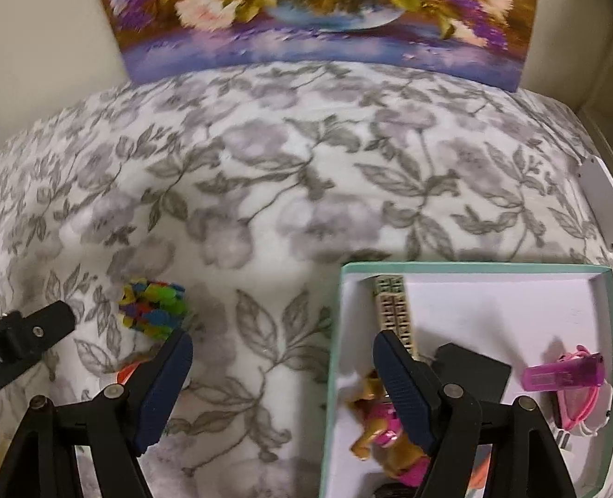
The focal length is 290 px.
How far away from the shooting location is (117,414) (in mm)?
56

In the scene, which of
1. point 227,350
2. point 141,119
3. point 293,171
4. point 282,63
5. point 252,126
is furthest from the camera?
point 282,63

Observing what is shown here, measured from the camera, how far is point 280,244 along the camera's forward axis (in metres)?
0.20

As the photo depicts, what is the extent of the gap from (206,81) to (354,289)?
311mm

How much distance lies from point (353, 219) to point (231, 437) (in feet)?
0.57

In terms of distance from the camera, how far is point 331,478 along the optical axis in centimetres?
13.6

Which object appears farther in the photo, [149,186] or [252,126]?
[252,126]

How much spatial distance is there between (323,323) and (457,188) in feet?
0.53

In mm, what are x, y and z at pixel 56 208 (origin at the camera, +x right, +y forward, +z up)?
(-294, 238, 52)

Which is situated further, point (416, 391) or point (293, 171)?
point (293, 171)

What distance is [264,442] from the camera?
15.0cm

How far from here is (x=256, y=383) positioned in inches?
6.54

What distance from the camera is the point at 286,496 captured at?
0.13 meters

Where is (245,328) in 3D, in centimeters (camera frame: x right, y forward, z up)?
(-4.0, 18.2, -5.3)

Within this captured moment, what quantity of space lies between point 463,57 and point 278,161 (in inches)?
11.76

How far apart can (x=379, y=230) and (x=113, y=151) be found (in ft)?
0.99

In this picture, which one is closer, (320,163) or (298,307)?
(298,307)

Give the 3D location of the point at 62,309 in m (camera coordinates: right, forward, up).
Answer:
(-0.120, 0.100, -0.029)

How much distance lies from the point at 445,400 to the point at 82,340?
10.11 inches

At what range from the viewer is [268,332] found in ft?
0.59

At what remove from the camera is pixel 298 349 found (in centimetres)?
17.5

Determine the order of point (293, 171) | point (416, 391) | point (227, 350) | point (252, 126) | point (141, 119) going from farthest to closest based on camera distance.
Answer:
point (141, 119), point (252, 126), point (293, 171), point (227, 350), point (416, 391)

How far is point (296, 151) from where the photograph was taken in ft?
0.77
